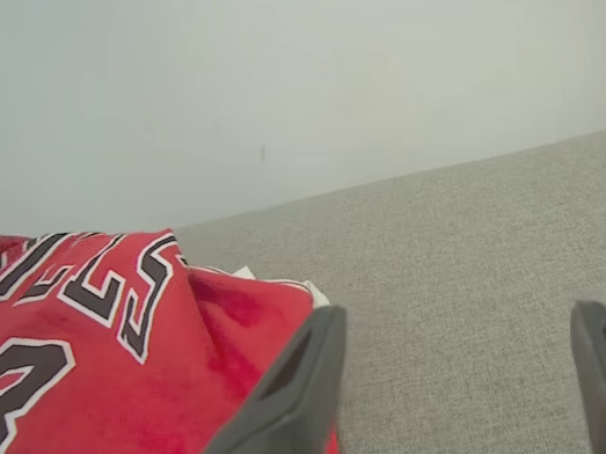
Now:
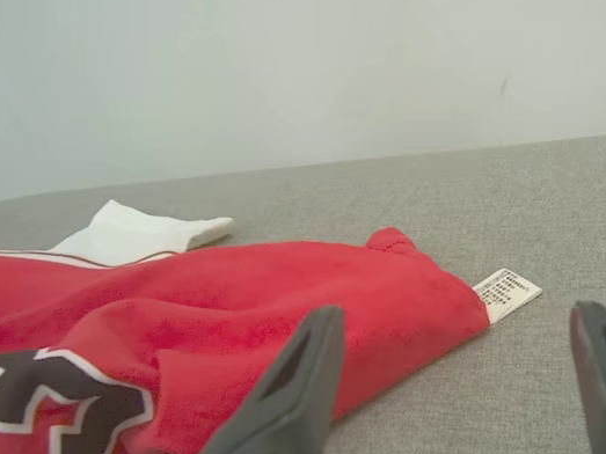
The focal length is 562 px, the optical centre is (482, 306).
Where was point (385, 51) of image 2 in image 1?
[135, 135]
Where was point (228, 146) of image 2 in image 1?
out of view
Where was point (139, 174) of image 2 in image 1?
out of view
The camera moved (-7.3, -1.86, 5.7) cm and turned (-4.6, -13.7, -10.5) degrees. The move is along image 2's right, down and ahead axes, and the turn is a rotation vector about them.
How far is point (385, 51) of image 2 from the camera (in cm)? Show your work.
In image 1: (135, 135)
Lens distortion: too large to triangulate
Depth ≈ 52.5 cm
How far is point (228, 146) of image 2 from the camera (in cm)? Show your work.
In image 1: out of view, so can't triangulate
Depth ≈ 61.0 cm
